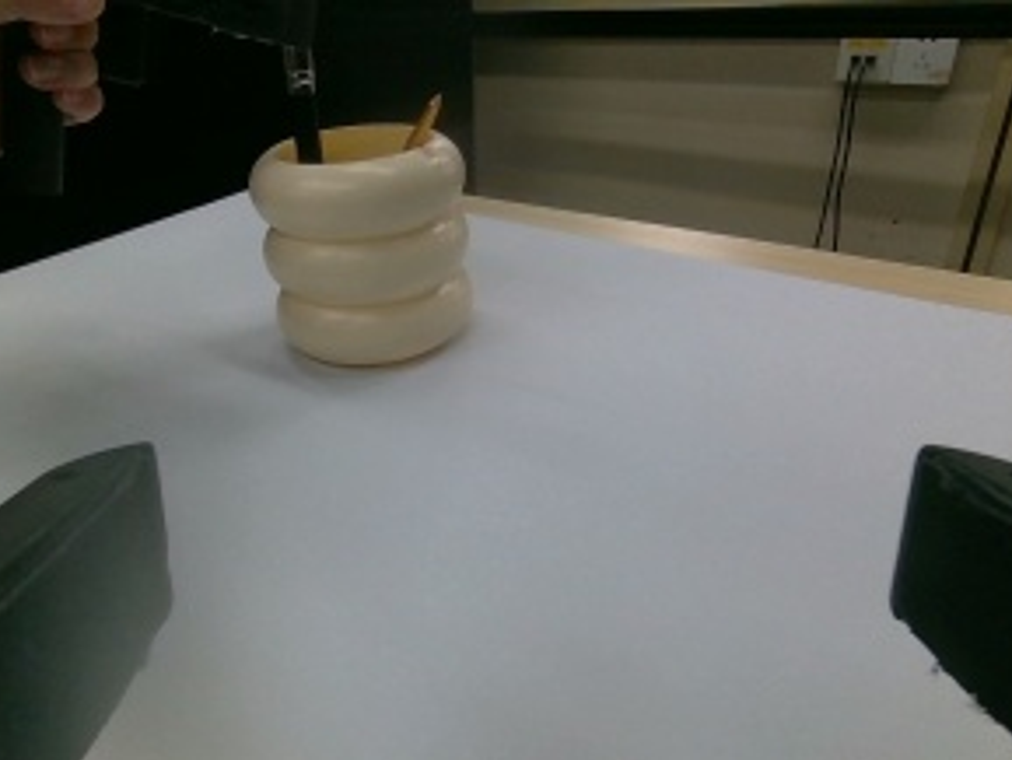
the cream ribbed holder at (365, 236) width estimate:
96 mm
the cream ribbed holder at (365, 236) distance to camera:
336 mm
